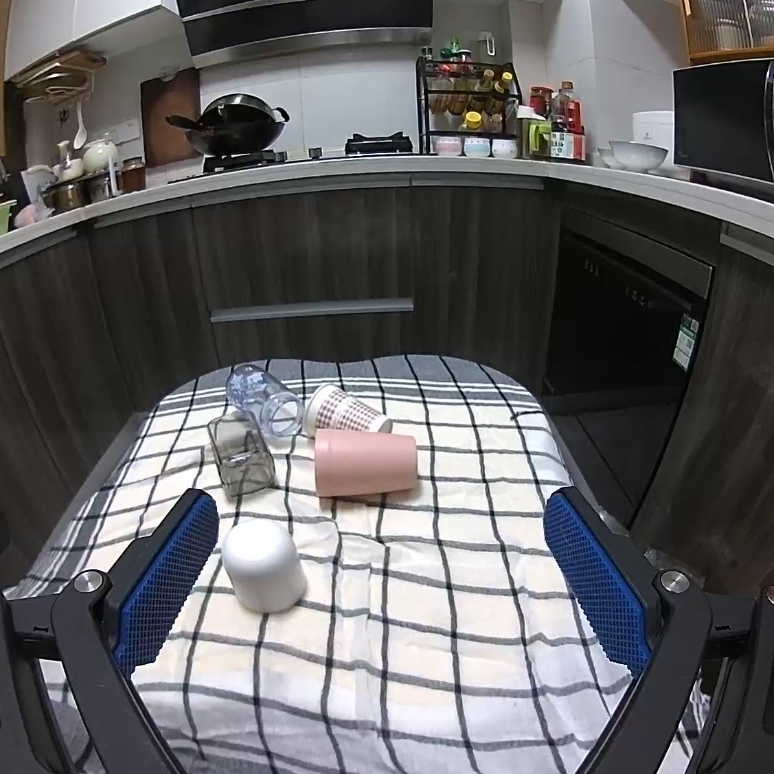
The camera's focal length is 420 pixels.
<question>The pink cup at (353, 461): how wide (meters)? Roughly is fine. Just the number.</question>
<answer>0.07</answer>
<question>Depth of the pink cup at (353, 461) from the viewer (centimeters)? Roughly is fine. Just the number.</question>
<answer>42</answer>
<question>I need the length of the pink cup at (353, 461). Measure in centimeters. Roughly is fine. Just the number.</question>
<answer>10</answer>
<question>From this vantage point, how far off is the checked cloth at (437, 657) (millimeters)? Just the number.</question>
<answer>277</answer>
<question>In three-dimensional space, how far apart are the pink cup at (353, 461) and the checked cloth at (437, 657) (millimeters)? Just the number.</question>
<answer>209</answer>
